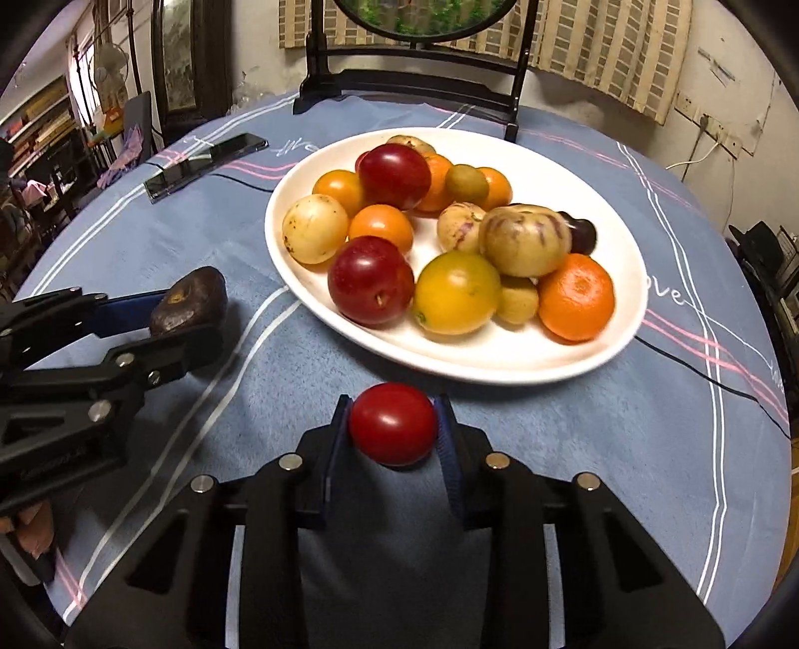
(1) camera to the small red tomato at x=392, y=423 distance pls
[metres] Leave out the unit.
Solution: 0.10
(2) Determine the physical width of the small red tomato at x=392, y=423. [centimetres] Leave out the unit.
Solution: 3
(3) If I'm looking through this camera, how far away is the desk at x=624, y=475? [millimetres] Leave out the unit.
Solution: 107
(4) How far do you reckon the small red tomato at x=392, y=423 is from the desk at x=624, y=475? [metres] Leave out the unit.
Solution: 0.12
